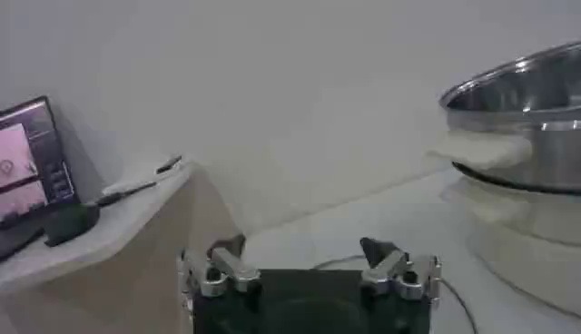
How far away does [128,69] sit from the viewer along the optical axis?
0.598 meters

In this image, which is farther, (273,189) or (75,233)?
(273,189)

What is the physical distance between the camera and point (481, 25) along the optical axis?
576 millimetres

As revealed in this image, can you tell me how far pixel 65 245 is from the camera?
16.18 inches

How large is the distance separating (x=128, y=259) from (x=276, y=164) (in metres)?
0.430

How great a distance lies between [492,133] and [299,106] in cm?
39.9

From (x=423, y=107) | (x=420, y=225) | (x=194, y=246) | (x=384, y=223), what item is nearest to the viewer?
(x=420, y=225)

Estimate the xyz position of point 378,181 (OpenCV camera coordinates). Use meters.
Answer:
(0.205, 0.033, 0.684)

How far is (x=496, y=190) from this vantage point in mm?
299

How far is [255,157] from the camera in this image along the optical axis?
2.169 feet

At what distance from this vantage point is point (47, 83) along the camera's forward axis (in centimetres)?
60.3

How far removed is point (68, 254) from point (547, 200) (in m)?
0.524

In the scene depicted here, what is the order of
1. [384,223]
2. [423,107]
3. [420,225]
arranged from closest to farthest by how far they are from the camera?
1. [420,225]
2. [384,223]
3. [423,107]

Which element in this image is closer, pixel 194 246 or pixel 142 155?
pixel 142 155

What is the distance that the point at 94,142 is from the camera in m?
0.640

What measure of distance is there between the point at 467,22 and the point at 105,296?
1.023 m

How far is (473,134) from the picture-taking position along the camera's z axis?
0.974ft

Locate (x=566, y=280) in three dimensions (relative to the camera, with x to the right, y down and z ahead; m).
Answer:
(0.269, 0.109, 0.288)

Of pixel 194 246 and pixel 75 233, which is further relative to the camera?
pixel 194 246

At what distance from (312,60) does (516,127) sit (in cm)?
41.3

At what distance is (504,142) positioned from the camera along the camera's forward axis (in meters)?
0.262

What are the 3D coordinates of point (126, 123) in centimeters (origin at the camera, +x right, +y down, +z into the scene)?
(-34.3, -9.2, 63.1)

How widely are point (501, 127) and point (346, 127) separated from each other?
384 mm
